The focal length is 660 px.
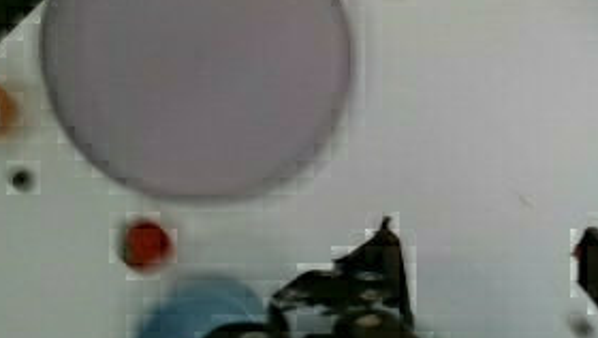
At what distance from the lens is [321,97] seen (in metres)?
0.53

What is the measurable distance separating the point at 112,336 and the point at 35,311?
2.52 inches

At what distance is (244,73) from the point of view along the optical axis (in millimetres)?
522

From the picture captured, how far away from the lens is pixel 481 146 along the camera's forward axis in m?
0.53

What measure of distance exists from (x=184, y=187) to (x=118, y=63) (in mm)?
108

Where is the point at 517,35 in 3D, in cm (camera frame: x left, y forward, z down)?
(-18.0, 52.4, -11.0)

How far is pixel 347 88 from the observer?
535 mm

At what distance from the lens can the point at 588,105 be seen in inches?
20.48

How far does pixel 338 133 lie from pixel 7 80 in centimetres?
26.8

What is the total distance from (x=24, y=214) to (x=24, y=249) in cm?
2.7

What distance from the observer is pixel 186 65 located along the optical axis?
0.52 m

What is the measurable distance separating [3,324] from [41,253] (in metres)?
0.06

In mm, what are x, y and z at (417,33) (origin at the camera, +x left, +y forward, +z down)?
(-97, 530, -111)

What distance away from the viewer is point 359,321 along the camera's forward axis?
0.360 ft

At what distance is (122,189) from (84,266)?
67 mm

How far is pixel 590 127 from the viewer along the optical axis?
0.52m

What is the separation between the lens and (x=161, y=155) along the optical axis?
53.3cm

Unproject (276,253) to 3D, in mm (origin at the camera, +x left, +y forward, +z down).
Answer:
(18, 539, 68)
